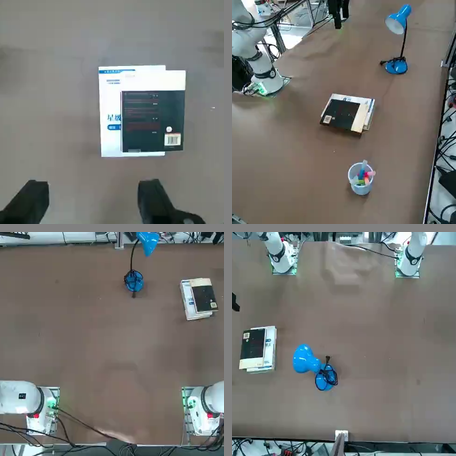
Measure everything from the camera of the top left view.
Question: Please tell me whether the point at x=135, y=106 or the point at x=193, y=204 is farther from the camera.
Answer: I'd go with the point at x=193, y=204.

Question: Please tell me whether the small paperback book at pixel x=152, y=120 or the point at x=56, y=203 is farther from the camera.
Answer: I'd go with the point at x=56, y=203.

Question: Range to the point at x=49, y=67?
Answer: Somewhere near 0.577 metres.

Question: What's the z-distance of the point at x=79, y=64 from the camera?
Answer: 0.576 metres from the camera.

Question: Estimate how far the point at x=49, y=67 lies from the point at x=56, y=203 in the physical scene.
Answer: About 0.409 metres apart.

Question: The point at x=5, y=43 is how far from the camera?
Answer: About 0.568 metres.

